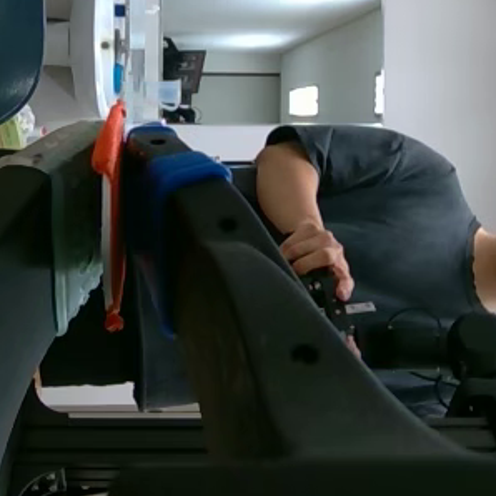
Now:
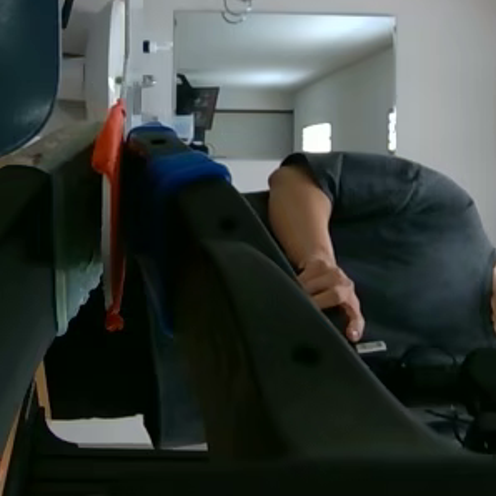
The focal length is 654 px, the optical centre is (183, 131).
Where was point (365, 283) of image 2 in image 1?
[352, 247]
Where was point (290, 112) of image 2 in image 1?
[277, 75]
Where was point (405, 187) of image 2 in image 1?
[389, 158]
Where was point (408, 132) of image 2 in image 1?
[395, 96]
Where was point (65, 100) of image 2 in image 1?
[50, 66]
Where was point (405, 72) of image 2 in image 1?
[392, 35]
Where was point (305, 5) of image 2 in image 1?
out of view
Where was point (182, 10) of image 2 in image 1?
out of view
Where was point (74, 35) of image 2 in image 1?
out of view
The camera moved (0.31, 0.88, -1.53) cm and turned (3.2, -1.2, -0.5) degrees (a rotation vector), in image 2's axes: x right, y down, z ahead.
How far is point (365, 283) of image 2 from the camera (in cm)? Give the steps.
In image 1: (352, 247)
Lens distortion: small
Corrected for the turn = (352, 247) rotated by (-3.2, 1.2, 0.5) degrees = (368, 287)
Parallax in y = 287 - 283 = 4 px, too small to triangulate
Depth by eye ≈ 108.5 cm
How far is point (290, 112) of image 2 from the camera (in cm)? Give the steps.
In image 1: (277, 75)
Lens distortion: small
Corrected for the turn = (277, 75) rotated by (-3.2, 1.2, 0.5) degrees = (291, 112)
Parallax in x = 291 - 290 = 1 px, too small to triangulate
Depth by eye ≈ 327.4 cm
